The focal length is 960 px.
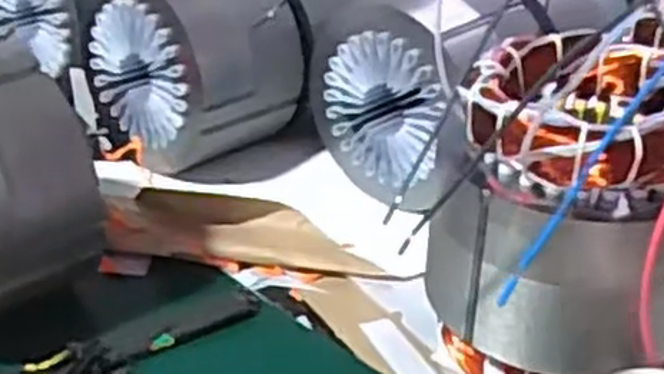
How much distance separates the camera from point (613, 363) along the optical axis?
51.7 cm

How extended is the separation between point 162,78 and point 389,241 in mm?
206

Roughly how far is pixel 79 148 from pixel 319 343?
0.188 m

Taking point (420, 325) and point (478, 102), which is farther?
point (420, 325)

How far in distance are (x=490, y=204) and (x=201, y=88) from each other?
0.272m

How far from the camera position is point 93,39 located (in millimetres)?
749

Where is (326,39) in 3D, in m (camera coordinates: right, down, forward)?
(-0.004, -0.111, 0.727)

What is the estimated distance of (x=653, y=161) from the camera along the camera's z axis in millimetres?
478

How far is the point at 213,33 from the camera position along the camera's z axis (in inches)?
27.25

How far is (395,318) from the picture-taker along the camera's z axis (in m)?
0.614

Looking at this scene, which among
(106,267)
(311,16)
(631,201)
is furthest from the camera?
(311,16)

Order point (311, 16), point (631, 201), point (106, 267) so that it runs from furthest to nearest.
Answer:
1. point (311, 16)
2. point (106, 267)
3. point (631, 201)

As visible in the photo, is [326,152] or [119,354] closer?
[119,354]

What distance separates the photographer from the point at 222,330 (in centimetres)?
59.7

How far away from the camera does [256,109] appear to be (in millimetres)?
748

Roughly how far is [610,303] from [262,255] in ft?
0.808

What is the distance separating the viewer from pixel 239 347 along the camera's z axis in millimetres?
587

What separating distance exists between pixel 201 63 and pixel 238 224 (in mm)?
118

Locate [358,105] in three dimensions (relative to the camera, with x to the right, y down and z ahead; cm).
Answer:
(2.0, -6.1, 72.7)

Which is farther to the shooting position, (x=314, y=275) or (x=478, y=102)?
(x=314, y=275)

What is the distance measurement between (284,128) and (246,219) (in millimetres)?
126

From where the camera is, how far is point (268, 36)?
0.737 meters

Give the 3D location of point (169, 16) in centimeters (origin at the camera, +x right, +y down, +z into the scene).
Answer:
(-11.6, -12.1, 68.2)
